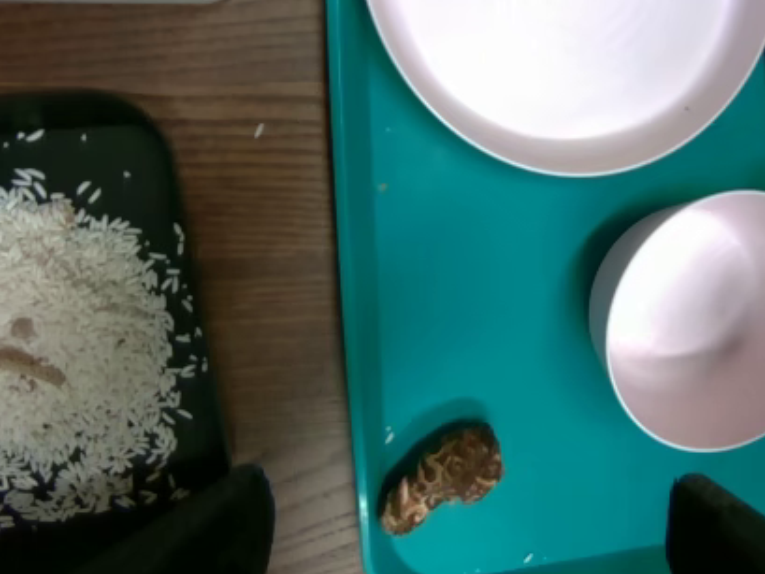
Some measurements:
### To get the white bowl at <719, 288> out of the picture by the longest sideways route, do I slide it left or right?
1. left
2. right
1.

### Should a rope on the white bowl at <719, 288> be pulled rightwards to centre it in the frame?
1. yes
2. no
2.

